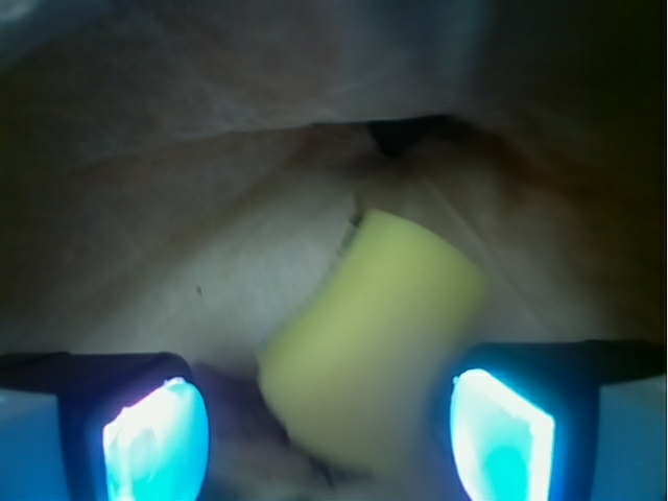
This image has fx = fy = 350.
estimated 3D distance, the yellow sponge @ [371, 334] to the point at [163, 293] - 7.5 centimeters
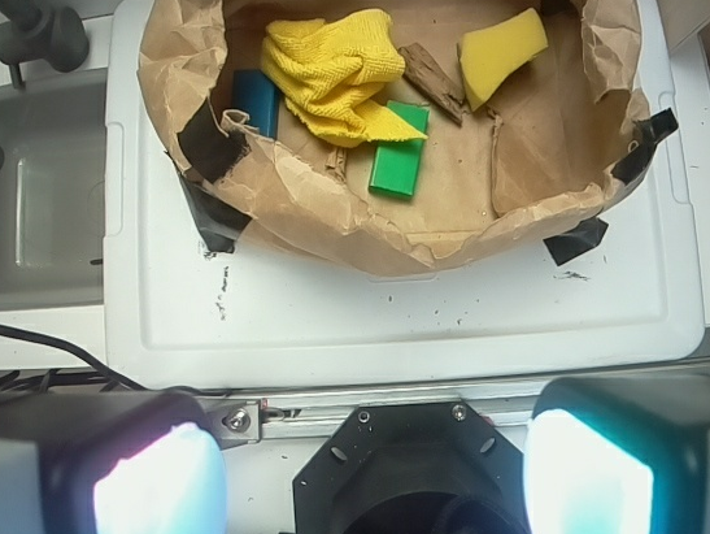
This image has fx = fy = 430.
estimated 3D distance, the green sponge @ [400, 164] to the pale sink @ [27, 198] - 32.2 centimeters
